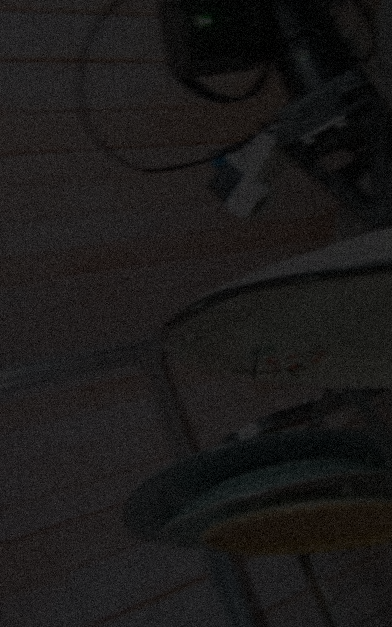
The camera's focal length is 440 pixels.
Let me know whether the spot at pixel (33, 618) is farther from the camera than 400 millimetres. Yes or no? yes
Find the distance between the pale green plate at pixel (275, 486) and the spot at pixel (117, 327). 688 millimetres
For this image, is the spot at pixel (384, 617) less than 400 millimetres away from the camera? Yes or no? no
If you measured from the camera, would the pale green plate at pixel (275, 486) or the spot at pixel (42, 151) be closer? the pale green plate at pixel (275, 486)
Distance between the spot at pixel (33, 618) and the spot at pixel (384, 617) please 442 millimetres
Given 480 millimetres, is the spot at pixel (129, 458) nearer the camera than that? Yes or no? no
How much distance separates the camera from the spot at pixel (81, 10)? 580 millimetres
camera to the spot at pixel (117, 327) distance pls 972 millimetres
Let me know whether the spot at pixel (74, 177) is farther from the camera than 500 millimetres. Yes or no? yes
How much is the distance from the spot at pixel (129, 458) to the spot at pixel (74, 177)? 501 millimetres
